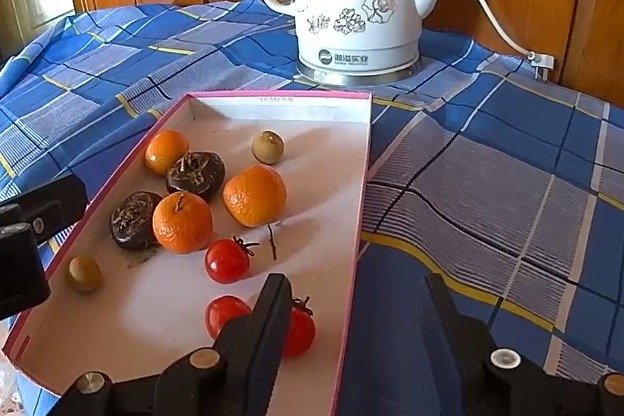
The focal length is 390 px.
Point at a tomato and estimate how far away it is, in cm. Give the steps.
Position in the image: (227, 262)
Edge pixels: (210, 245), (241, 279)
Apparent span = √((241 − 210)² + (279 − 245)²) = 46 px
Physical span ≈ 2.5 cm
Distance = focal length × physical span ÷ apparent span = 390 × 2.5 ÷ 46 = 21.2 cm
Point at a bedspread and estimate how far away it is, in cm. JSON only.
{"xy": [555, 193], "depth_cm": 28.9}
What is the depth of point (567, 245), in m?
0.248
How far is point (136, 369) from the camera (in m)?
0.169
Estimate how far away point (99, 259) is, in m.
0.225
